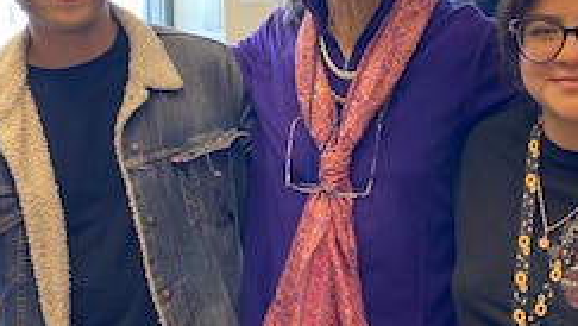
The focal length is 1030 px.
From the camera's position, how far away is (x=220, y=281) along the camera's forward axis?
1558 mm

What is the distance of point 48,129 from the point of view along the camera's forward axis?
151 cm

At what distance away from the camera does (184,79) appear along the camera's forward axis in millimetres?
1582

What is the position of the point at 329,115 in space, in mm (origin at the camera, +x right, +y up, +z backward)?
(57, 67, -1442)

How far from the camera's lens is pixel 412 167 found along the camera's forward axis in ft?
4.54

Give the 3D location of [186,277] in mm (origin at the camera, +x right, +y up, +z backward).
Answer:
(-149, -166, -1523)

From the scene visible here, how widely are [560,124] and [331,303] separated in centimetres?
40

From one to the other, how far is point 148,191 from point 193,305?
0.18 metres

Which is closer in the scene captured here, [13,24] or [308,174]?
[308,174]

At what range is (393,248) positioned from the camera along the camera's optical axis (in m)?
1.38

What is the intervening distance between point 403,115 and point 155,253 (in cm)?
41

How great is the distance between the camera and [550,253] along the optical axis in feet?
3.89

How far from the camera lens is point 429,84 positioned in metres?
1.41

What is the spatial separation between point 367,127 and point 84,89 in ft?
1.44

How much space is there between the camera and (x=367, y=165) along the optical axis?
1.41 metres

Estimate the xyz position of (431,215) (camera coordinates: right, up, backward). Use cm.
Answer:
(19, -7, -138)

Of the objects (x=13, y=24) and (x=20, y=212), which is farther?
(x=13, y=24)

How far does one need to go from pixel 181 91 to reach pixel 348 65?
10.5 inches

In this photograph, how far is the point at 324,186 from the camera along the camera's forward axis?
1.41 meters

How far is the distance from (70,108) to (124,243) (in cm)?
22

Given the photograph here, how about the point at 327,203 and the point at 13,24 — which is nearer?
the point at 327,203
